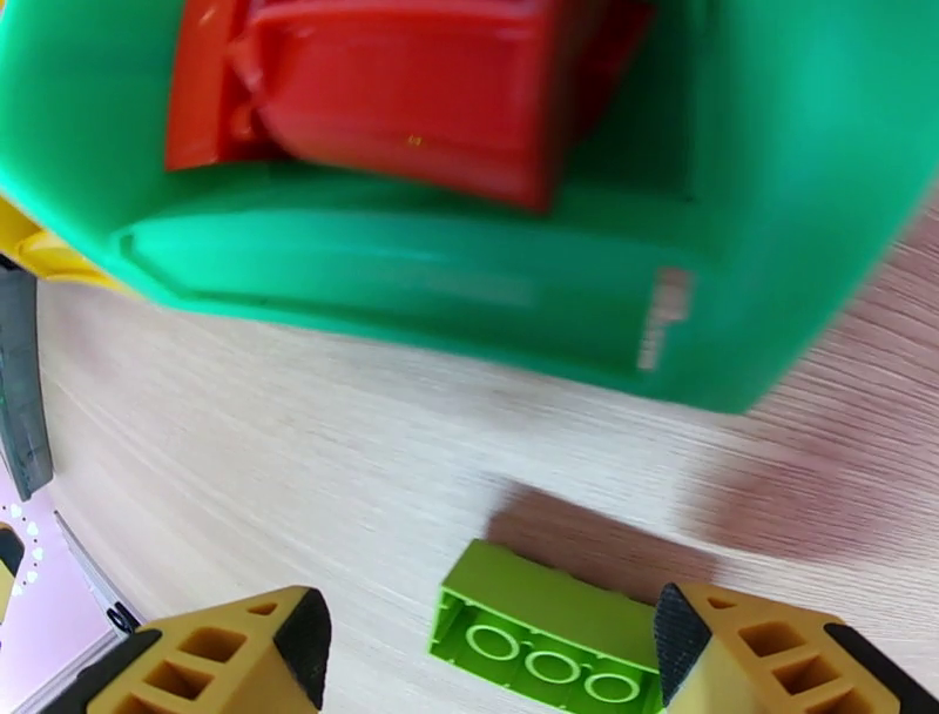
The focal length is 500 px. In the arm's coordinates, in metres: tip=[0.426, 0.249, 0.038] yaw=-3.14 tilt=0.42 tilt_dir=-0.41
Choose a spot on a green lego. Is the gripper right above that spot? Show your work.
Green lego: pixel (552, 638)
Going straight down, the gripper lands at: (540, 535)
Offset right in the image ≈ 0.011 m
Offset up in the image ≈ -0.010 m
Image right, in the arm's axes = (cos(yaw), sin(yaw)) = (cos(-3.14), sin(-3.14)) = (-1.000, -0.002)
Image up, in the arm's axes = (-sin(yaw), cos(yaw)) = (0.002, -1.000)
Move = offset right × image right + offset up × image up = 0.011 × (-1.000, -0.002) + (-0.010) × (0.002, -1.000) = (-0.011, 0.010) m
New position = tip + move = (0.426, 0.249) + (-0.011, 0.010) = (0.415, 0.259) m
Distance to move = √((-0.011)² + 0.010²) = 0.015 m
Lined up (within 0.02 m)? 0.015 < 0.02, so yes
